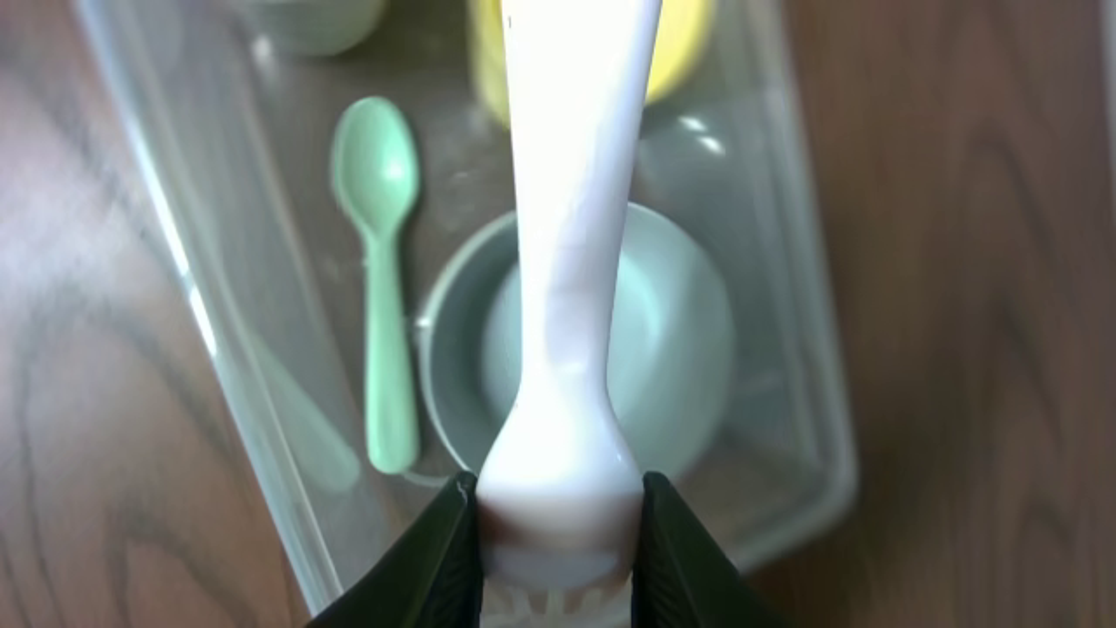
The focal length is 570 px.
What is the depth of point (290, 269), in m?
0.242
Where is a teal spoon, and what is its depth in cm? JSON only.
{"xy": [374, 166], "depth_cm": 24.5}
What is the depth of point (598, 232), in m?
0.076
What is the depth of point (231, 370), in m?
0.241
